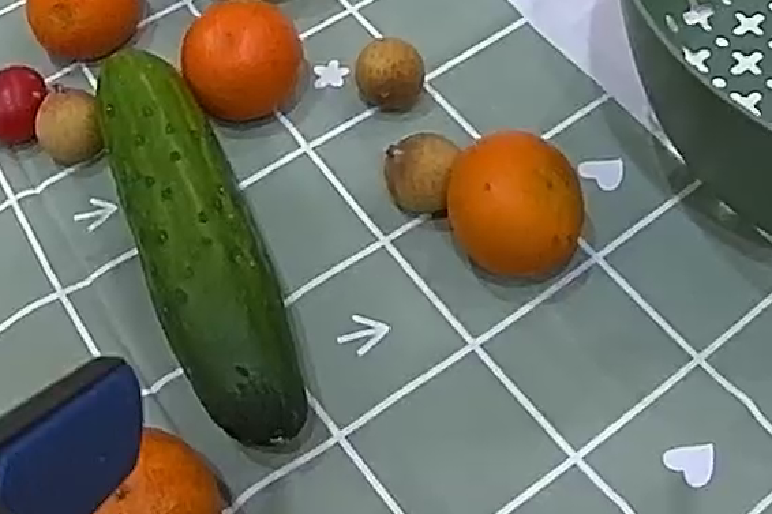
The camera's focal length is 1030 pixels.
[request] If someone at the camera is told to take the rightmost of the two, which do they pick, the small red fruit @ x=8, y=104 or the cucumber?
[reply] The cucumber.
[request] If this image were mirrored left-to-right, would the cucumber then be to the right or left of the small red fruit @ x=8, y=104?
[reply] Left.
